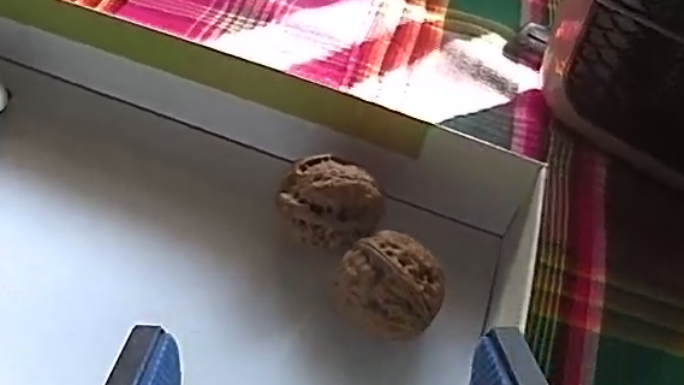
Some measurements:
In this picture, how far from the camera is the brown wrinkled walnut at pixel [387, 283]? Answer in mm. A rough figure will do. Reply in plain English.

190 millimeters or so.

What's the grasp width for the brown wrinkled walnut at pixel [387, 283]? Answer in mm. A rough figure will do. Reply in plain English.

Looks like 29 millimeters.

